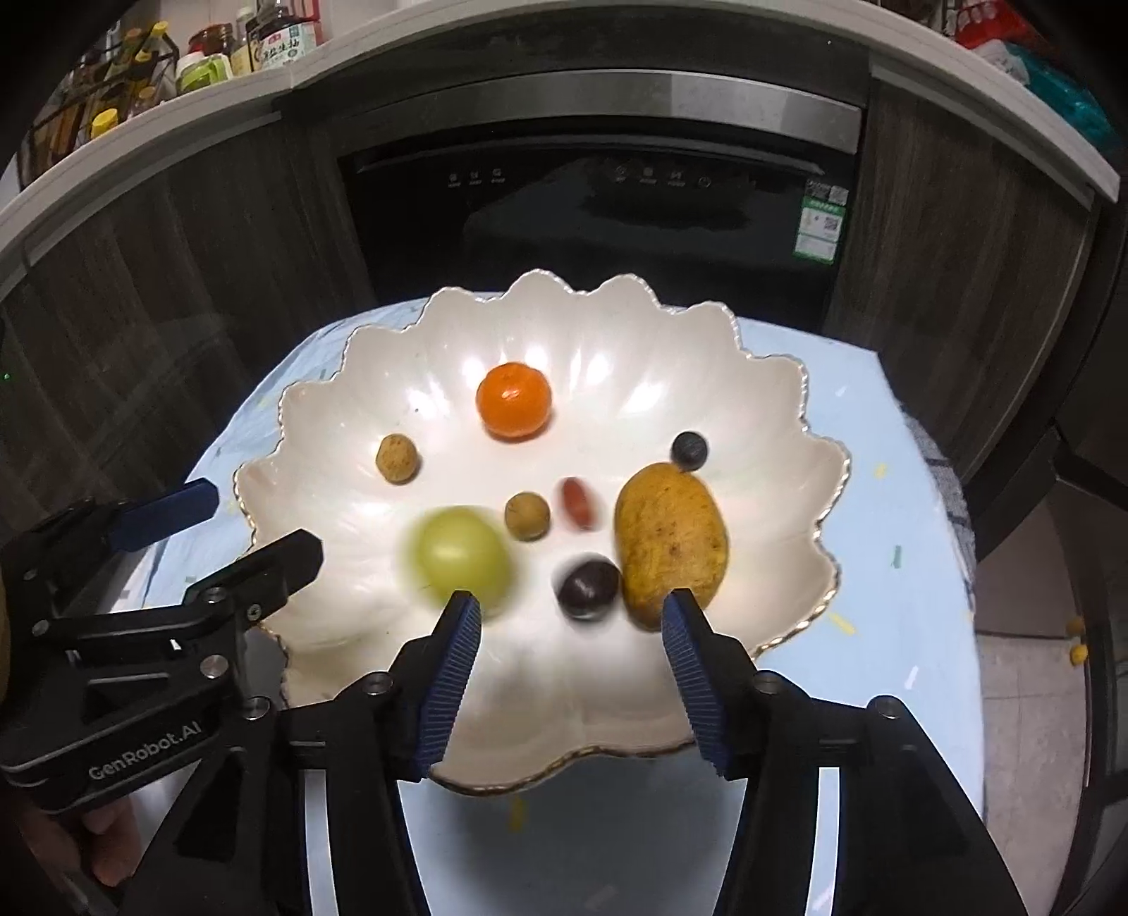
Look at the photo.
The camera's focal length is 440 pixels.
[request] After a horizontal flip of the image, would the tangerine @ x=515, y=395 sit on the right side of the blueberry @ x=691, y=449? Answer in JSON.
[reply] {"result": "yes"}
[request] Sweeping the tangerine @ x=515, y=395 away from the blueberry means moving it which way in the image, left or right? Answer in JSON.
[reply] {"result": "left"}
